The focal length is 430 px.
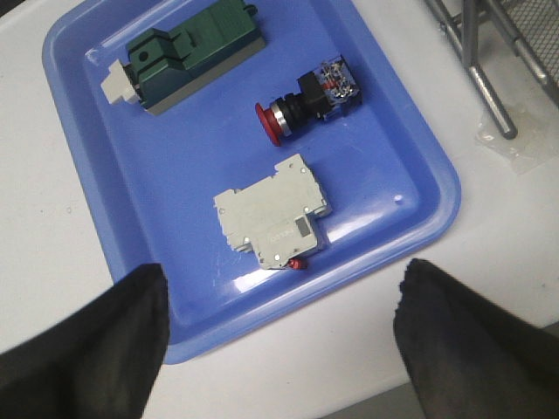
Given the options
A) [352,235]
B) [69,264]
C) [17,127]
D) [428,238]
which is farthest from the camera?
[17,127]

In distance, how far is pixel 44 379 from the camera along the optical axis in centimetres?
6.2

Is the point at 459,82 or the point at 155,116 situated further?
the point at 155,116

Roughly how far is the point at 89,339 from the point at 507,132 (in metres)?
0.30

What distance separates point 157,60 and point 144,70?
0.54 inches

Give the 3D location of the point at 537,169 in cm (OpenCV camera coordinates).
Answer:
(17.7, -1.4, 29.8)

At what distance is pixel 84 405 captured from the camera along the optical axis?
0.236ft

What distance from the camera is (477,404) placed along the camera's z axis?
0.08 meters

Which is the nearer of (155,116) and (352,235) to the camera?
(352,235)

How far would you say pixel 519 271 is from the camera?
0.29 meters

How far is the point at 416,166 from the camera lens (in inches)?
11.91

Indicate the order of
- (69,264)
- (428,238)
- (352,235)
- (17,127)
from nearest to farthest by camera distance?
1. (428,238)
2. (352,235)
3. (69,264)
4. (17,127)

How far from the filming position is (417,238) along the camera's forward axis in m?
0.28

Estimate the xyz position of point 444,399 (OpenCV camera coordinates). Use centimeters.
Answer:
(3.5, 4.4, 9.1)

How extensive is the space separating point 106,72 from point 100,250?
16.9 cm

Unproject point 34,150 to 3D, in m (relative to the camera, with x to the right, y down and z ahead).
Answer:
(-0.238, -0.038, 0.418)

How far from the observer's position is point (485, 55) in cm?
32.2

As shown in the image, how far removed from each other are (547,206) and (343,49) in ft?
0.61

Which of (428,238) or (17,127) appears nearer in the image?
(428,238)

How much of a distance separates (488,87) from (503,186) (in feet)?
0.23

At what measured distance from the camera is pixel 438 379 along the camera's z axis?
0.09 m

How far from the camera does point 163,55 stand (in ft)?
1.11

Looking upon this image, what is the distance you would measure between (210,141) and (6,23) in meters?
0.29
